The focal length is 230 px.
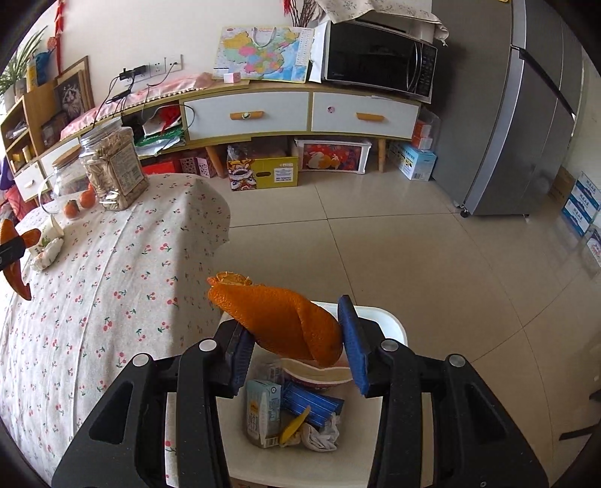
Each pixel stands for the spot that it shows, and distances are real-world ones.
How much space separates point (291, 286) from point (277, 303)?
510mm

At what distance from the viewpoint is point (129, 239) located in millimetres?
261

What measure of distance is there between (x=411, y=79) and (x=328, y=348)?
0.978m

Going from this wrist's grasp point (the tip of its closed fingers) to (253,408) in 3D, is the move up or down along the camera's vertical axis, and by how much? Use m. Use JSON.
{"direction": "down", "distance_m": 0.226}

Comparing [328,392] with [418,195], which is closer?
[328,392]

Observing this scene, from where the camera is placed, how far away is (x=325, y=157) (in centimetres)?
95.9

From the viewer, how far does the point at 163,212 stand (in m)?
0.308

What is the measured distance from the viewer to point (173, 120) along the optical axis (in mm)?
728

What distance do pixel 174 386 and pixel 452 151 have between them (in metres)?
1.161

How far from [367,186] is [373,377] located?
96.7 cm

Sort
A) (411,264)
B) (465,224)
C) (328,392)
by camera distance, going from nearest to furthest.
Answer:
1. (328,392)
2. (411,264)
3. (465,224)

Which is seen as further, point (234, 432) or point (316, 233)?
point (316, 233)

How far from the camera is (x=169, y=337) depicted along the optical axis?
0.603 feet

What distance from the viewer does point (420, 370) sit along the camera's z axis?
64mm

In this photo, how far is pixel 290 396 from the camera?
0.368m

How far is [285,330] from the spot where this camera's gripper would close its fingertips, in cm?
3.9

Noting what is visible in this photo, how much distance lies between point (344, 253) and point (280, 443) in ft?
1.753

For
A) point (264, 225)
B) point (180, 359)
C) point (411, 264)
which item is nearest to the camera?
point (180, 359)

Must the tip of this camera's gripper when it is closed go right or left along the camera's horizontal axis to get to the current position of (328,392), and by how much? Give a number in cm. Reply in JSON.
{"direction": "right", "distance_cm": 5.6}

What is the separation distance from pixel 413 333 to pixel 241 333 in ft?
1.818

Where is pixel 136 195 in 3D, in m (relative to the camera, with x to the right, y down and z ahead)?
(-0.288, -0.087, 0.325)

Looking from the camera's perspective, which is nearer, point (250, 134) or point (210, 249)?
point (210, 249)

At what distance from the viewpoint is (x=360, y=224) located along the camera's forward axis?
0.776m

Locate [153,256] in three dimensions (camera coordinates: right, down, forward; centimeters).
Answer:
(-18.6, 1.4, 25.1)

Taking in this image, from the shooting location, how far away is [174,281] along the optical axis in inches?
9.06

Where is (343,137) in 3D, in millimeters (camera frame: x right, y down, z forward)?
(183, -465, 915)

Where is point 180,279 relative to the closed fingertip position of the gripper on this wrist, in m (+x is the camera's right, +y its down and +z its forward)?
(-0.137, 0.003, 0.108)
